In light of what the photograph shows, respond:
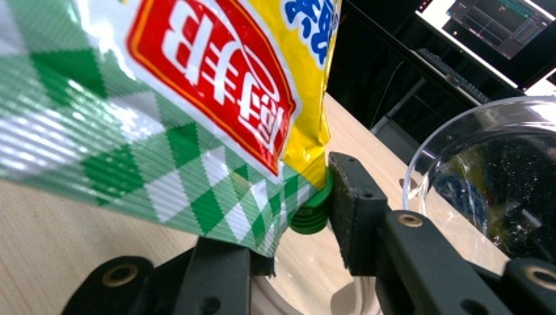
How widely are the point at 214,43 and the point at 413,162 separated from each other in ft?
0.38

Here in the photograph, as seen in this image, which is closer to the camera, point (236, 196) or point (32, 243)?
point (236, 196)

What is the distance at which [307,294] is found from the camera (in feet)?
0.69

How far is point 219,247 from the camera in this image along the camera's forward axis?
0.212ft

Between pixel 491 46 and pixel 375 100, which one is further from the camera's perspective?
pixel 375 100

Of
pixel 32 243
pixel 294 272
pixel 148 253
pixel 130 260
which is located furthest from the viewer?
pixel 294 272

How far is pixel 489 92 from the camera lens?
5.075 feet

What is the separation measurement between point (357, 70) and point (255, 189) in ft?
6.39

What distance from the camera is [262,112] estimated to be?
2.85 inches

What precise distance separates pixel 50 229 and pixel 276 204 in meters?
0.14

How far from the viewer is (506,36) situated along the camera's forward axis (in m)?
1.32

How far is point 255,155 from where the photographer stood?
7.0 cm

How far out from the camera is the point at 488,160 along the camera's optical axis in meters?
0.13

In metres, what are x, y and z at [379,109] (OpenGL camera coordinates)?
(0.665, 0.316, -1.839)

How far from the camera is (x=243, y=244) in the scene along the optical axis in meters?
0.07

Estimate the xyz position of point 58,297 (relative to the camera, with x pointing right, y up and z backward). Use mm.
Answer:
(-104, -66, -134)

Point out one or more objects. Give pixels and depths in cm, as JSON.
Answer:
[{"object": "small green ribbed cap", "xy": [312, 213], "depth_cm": 10.0}]

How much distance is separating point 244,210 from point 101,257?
0.434ft
